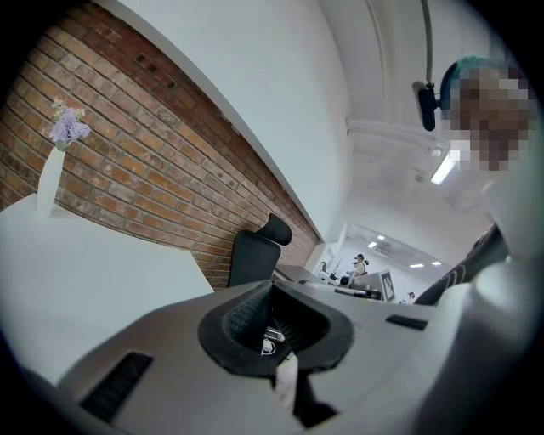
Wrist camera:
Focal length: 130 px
camera-to-black chair distance ... 2.9 feet
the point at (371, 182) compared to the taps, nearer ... Not in this picture
